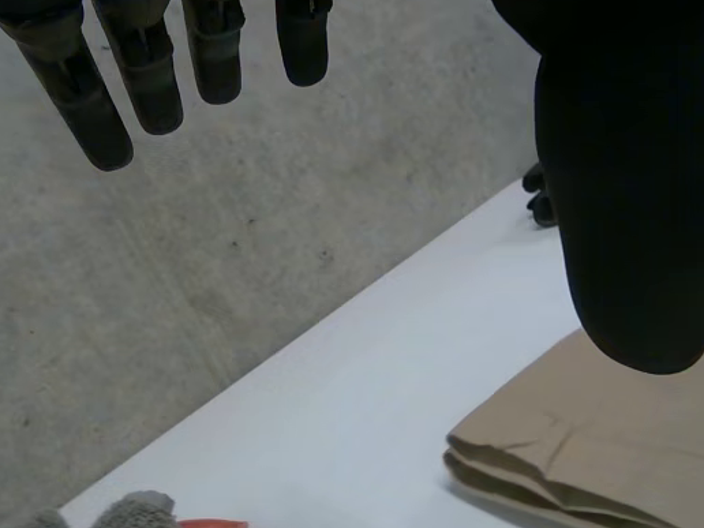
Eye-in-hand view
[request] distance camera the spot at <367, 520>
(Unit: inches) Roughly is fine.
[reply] 12 inches.
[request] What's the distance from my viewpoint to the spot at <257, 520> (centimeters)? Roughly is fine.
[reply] 36 centimeters.
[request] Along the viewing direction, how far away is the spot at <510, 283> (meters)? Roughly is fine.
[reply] 0.55 meters.
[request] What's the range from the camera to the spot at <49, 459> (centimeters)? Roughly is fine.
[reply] 55 centimeters.
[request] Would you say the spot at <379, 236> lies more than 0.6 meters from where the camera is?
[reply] Yep.
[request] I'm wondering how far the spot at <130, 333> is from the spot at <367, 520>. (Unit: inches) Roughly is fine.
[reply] 16 inches.
